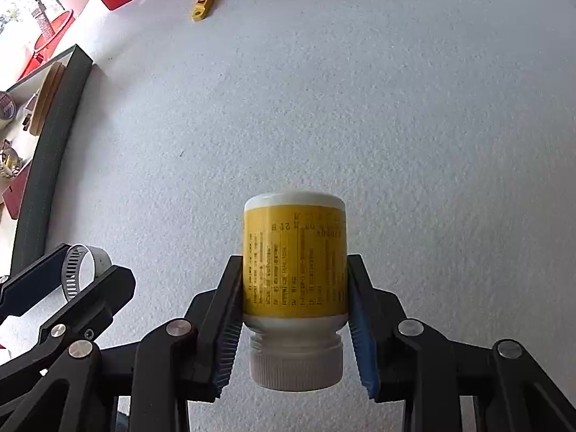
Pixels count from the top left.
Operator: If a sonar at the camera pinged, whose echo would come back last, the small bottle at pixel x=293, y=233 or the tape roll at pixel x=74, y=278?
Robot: The tape roll
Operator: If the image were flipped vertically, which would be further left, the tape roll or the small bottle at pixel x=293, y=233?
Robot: The tape roll
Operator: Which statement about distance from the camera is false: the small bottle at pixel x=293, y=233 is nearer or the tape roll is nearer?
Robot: The tape roll is nearer
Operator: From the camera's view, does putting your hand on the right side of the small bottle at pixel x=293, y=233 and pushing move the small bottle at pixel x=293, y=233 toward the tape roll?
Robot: Yes
